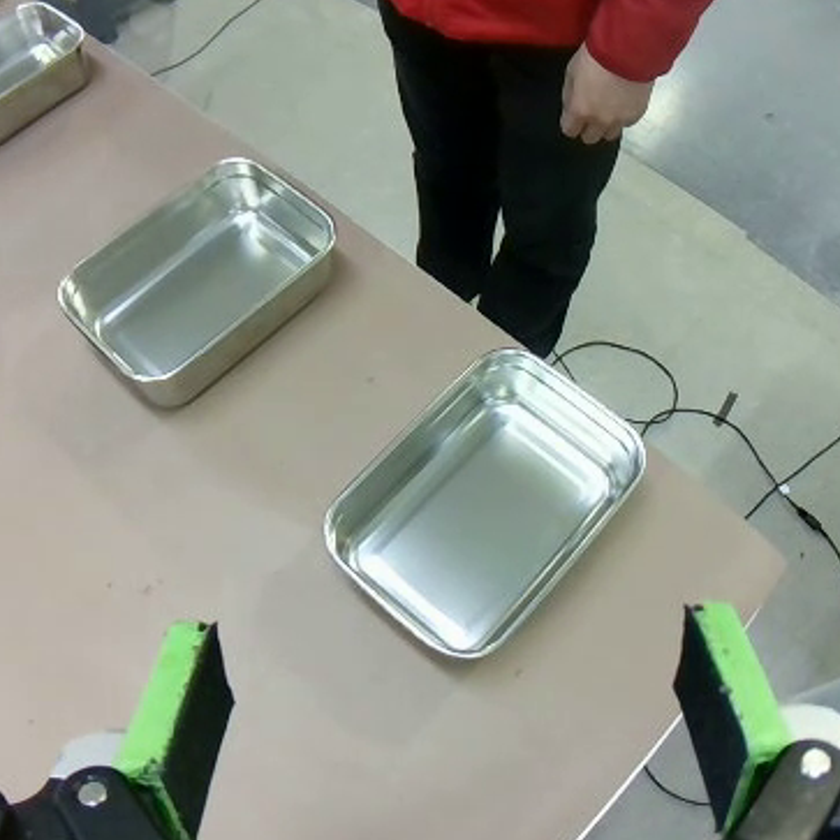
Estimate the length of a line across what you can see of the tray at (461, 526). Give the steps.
Physical span ≈ 13.2 cm
Edges: (411, 423), (564, 575)
Span in pixels = √((564 − 411)² + (575 − 423)²) = 216 px
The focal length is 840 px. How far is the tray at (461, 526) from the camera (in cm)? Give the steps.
Depth = focal length × physical span ÷ span in pixels = 840 × 13.2 ÷ 216 = 51.3 cm
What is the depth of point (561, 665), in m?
0.495
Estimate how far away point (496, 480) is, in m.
0.553
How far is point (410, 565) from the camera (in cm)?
52.5
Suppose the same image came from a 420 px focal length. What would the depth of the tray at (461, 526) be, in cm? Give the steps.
Depth = focal length × physical span ÷ span in pixels = 420 × 13.2 ÷ 216 = 25.7 cm
